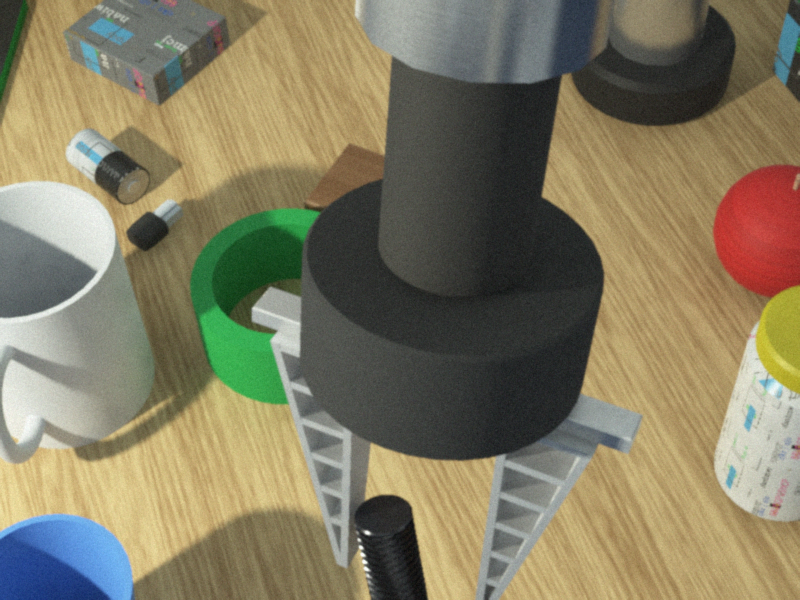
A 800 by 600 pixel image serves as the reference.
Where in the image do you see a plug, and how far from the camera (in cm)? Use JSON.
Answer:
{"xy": [154, 225], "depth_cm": 78.1}

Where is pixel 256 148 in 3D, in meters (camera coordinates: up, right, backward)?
(0.096, -0.091, -0.835)

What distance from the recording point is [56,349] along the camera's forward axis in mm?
637

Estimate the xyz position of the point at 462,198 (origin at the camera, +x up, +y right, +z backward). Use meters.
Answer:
(0.025, 0.015, -0.320)

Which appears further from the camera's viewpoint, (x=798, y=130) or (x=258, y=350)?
(x=798, y=130)

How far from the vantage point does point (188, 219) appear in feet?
2.623

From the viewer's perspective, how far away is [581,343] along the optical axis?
34.7cm

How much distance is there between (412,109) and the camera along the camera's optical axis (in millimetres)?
312

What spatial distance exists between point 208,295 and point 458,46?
0.435 metres

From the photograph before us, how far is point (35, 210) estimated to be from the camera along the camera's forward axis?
0.683 meters

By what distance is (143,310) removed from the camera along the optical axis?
29.81 inches

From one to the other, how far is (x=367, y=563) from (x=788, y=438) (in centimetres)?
24.6

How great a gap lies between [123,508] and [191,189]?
0.223m

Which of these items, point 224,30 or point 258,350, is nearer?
point 258,350

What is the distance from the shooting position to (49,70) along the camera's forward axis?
887 millimetres

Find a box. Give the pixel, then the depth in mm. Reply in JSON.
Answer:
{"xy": [148, 43], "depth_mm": 862}

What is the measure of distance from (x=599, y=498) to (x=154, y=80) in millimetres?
393

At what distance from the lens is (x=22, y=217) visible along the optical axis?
0.685 meters

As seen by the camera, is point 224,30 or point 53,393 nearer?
point 53,393
